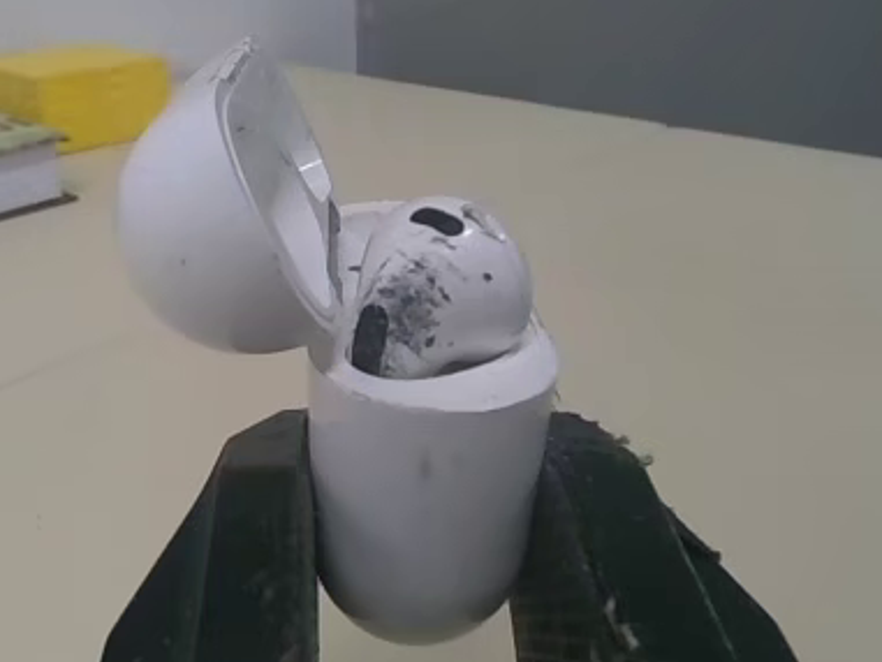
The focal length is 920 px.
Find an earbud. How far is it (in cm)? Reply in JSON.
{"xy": [443, 304], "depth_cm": 7.1}
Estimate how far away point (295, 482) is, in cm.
7.5
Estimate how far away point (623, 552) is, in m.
0.067
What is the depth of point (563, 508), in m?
0.072
